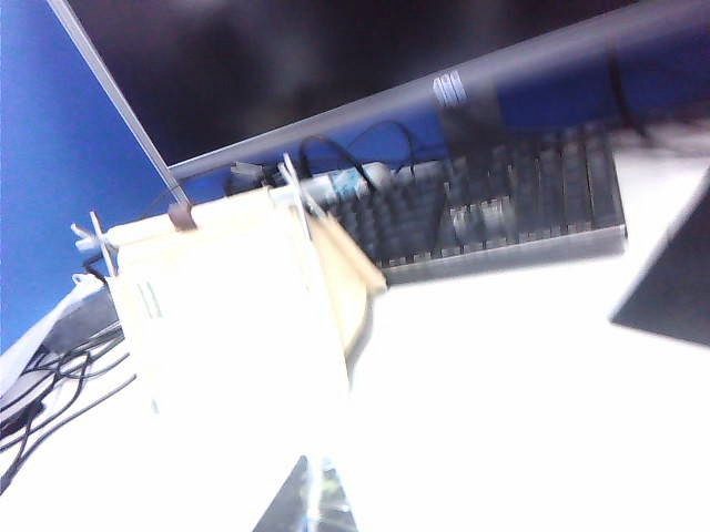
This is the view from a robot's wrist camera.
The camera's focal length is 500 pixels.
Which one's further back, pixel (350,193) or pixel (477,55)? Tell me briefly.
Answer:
That would be pixel (350,193).
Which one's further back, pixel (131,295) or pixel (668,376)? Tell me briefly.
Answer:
That would be pixel (131,295).
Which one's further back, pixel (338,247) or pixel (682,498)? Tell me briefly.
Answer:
That would be pixel (338,247).
